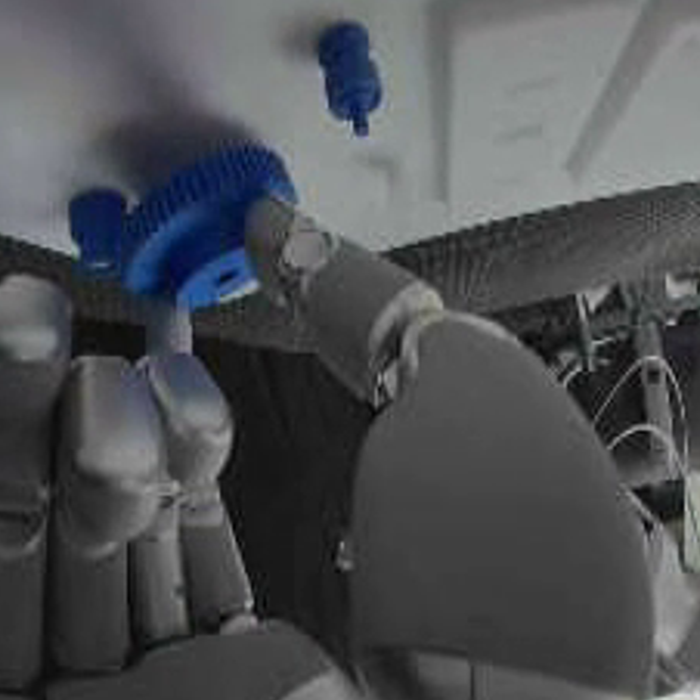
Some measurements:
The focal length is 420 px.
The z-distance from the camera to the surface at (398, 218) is 22 cm.
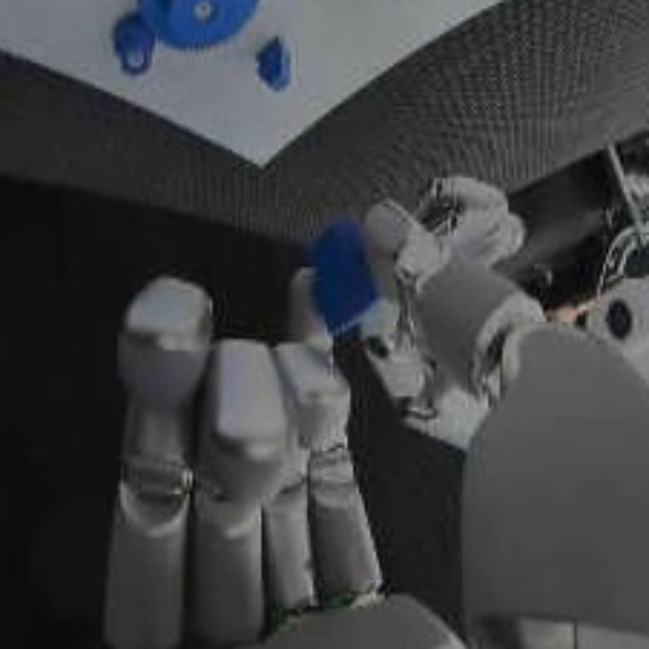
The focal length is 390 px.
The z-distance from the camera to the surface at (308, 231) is 51 cm.
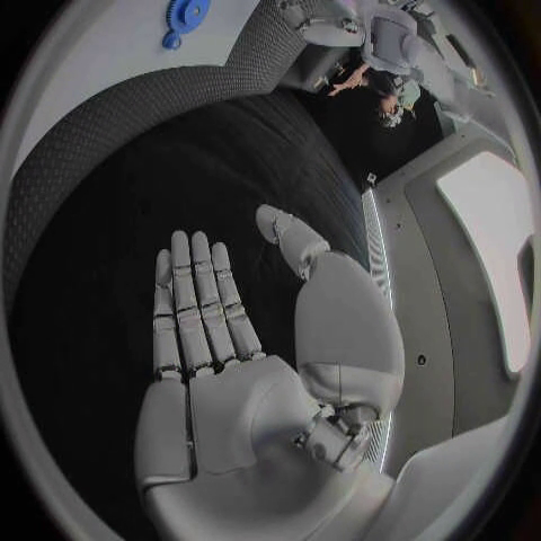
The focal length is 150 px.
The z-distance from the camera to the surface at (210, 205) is 64 cm.
